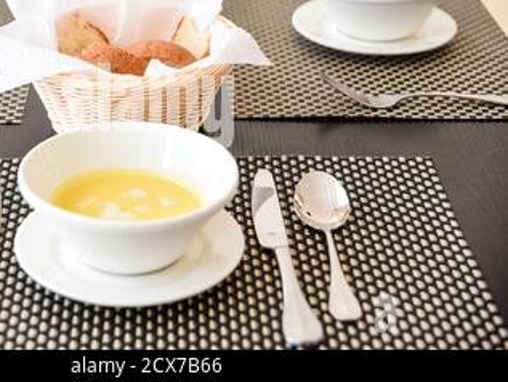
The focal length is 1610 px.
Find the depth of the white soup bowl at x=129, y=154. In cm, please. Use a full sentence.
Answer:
In camera coordinates, the white soup bowl at x=129, y=154 has a depth of 128.9 cm.
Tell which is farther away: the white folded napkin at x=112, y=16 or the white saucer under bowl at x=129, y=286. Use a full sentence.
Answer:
Depth comparison of the white folded napkin at x=112, y=16 and the white saucer under bowl at x=129, y=286: the farther is the white folded napkin.
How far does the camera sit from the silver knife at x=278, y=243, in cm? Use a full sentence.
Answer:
The silver knife at x=278, y=243 has a depth from the camera of 126.2 cm.
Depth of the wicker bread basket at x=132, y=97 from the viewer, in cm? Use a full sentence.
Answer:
The distance from the camera to the wicker bread basket at x=132, y=97 is 136.1 cm.
